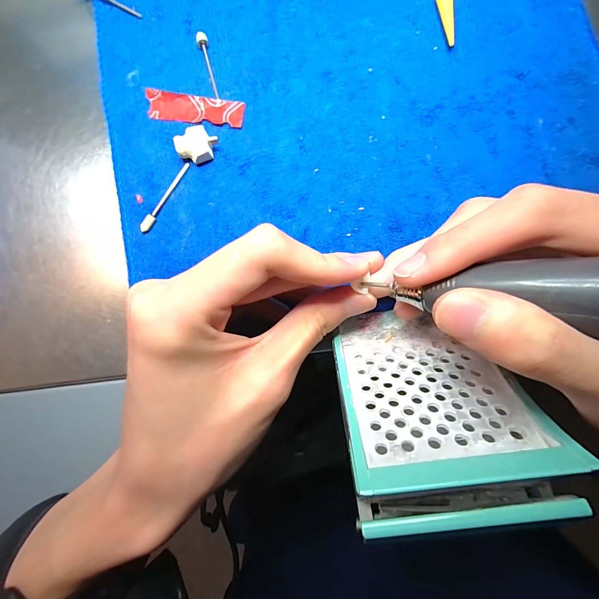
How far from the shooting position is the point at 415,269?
0.112m

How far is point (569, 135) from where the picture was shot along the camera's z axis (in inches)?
6.64

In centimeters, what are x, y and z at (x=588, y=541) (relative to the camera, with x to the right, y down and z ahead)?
(27.2, 22.9, 29.3)

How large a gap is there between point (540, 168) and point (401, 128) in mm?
78

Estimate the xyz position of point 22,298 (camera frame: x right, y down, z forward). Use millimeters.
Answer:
(-172, -1, 193)

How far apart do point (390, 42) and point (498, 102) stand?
0.234 ft

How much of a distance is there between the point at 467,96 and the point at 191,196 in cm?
16.8

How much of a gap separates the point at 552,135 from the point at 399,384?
0.160 metres

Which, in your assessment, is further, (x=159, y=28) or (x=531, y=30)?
(x=159, y=28)

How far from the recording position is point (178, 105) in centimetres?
18.8

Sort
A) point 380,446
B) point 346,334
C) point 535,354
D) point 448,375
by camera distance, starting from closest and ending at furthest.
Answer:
point 535,354, point 380,446, point 448,375, point 346,334

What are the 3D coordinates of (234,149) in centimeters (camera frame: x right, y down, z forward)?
(-3.9, -8.9, 18.5)

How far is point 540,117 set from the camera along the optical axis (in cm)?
17.1

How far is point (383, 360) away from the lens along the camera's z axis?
0.156 m

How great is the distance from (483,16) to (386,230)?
13.4 cm

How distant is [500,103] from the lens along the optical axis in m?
0.173

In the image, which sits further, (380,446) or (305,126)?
(305,126)

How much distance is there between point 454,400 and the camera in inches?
5.19

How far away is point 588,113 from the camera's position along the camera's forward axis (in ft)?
0.552

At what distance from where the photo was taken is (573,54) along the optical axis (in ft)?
0.561

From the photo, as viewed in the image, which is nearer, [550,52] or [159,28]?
[550,52]

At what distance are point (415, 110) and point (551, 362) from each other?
154 mm

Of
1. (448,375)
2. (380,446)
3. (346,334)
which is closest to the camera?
(380,446)
